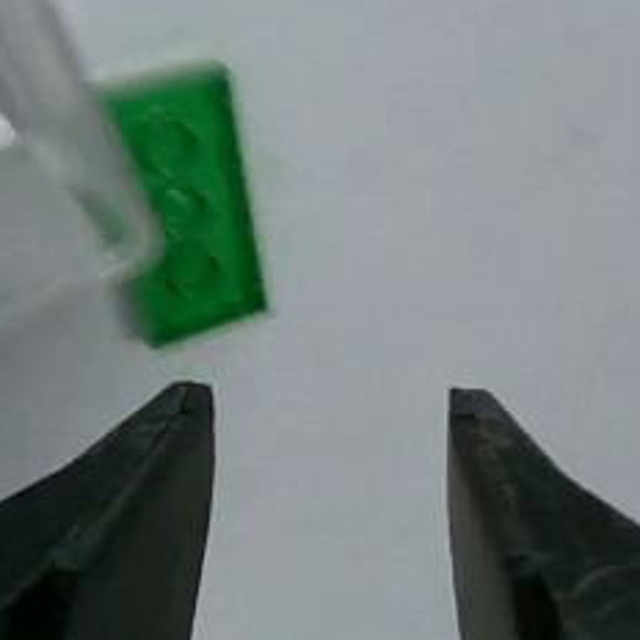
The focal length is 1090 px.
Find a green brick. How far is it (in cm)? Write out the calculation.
Pixel: (175, 120)
Opposite edges: (163, 77), (204, 330)
Apparent size = √((204 − 163)² + (330 − 77)²) = 256 px
Real size ≈ 6.5 cm
Depth = focal length × real size / apparent size = 1090 × 6.5 / 256 = 27.7 cm
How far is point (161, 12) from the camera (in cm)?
24.7
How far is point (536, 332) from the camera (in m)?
0.342
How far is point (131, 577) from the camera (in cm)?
9.8
